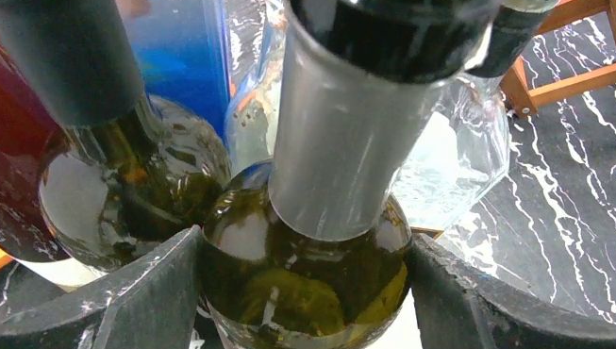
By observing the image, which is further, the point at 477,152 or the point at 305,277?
the point at 477,152

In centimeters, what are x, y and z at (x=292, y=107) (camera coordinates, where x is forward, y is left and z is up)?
(7.4, 0.3, 1.2)

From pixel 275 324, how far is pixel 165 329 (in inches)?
1.15

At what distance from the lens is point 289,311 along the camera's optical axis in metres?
0.110

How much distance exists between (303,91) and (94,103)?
0.068 metres

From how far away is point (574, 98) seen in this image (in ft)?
1.570

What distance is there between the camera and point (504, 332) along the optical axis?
0.070 m

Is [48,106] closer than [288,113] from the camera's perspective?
No

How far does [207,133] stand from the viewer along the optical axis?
16.5 cm

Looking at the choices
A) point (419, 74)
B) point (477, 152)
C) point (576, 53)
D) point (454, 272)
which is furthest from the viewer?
point (576, 53)

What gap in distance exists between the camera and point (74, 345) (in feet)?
0.220

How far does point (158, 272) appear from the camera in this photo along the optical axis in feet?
0.343

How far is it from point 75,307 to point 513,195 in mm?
404

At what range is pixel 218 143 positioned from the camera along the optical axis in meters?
0.172

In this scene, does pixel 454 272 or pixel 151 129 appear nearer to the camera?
pixel 454 272

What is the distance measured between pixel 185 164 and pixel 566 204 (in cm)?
39.4

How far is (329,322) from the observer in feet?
0.364

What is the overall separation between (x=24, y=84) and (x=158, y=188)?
0.243 ft

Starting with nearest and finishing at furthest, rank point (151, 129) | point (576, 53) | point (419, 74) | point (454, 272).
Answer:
1. point (419, 74)
2. point (454, 272)
3. point (151, 129)
4. point (576, 53)

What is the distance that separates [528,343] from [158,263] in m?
0.089

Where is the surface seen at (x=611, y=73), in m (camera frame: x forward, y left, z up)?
(0.392, -0.294, 0.098)

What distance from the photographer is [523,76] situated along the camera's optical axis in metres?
0.459

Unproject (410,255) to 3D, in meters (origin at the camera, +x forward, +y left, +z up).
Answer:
(0.135, -0.034, -0.027)
